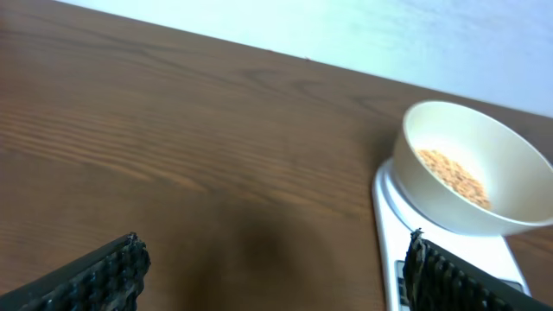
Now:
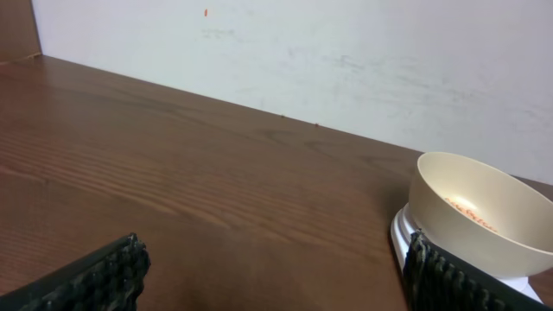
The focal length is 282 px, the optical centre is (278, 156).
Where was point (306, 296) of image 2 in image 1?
[280, 259]
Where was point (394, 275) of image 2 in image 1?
[371, 232]
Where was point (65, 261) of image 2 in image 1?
[40, 239]
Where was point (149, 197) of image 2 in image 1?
[122, 162]
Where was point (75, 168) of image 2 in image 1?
[40, 134]
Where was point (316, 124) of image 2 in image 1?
[307, 59]
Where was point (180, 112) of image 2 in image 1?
[152, 54]
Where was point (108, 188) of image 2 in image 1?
[77, 155]
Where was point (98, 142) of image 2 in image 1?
[63, 99]
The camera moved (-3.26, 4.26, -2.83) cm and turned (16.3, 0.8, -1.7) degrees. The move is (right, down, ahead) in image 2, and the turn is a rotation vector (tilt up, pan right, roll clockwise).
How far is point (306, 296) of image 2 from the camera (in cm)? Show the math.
In image 1: (280, 259)
Lens distortion: small
With the camera's turn undone = (280, 259) rotated by (-16.3, -0.8, 1.7) degrees = (271, 364)
Parallax in y = 364 - 296 = 68 px
Pixels from centre = 364 - 156 = 208 px
Depth = (focal length * move down - pixels from centre * move ahead) / parallax = (282 * 4.26 - 208 * (-2.83)) / 68 = (1201.32 - (-588.64)) / 68 = 1789.96 / 68 = 26.3 cm
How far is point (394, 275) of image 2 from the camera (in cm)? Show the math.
In image 1: (371, 232)
Lens distortion: small
With the camera's turn undone = (371, 232) rotated by (-16.3, -0.8, 1.7) degrees = (375, 331)
Parallax in y = 331 - 275 = 56 px
Pixels from centre = 331 - 156 = 175 px
Depth = (focal length * move down - pixels from centre * move ahead) / parallax = (282 * 4.26 - 175 * (-2.83)) / 56 = (1201.32 - (-495.25)) / 56 = 1696.57 / 56 = 30.3 cm
